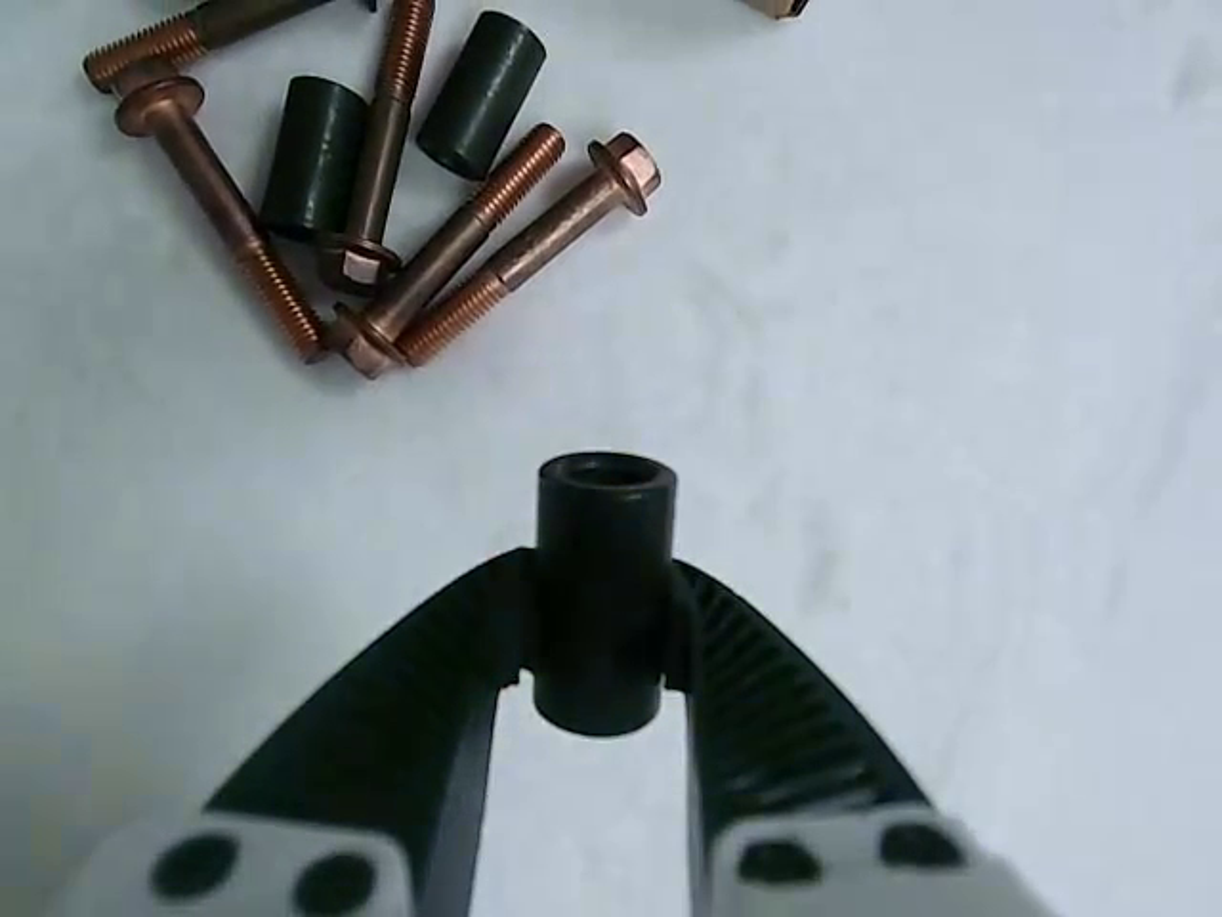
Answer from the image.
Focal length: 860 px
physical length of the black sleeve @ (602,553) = 4 centimeters
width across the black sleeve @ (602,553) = 2 centimeters
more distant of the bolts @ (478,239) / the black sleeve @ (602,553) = the bolts
